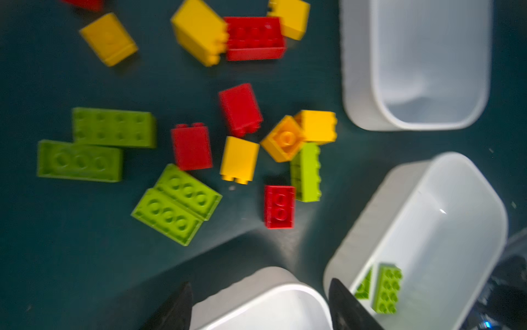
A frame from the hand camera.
(1) Exercise: find the lateral displacement from the fingertips to the yellow brick at <105, 35>.
Solution: Laterally, the yellow brick at <105, 35> lies away from the gripper tips by 0.147 metres to the left.
(2) The lime green lego at <66, 161> is the target. How far do I shift sideways and vertically to align?
Solution: For a straight-on approach to the lime green lego at <66, 161>, shift the end effector 0.185 metres to the left and 0.023 metres up.
(3) Do I correct left or right to get aligned with the red lego at <191, 142>?
Solution: Compared with the jaws, the red lego at <191, 142> is off to the left.
